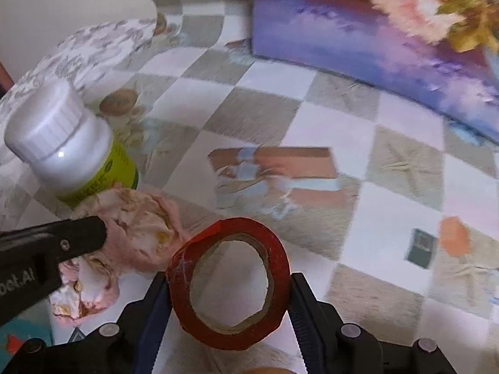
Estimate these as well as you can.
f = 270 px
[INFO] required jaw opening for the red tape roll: 5.4 cm.
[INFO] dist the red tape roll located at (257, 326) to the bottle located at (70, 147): 12.9 cm.
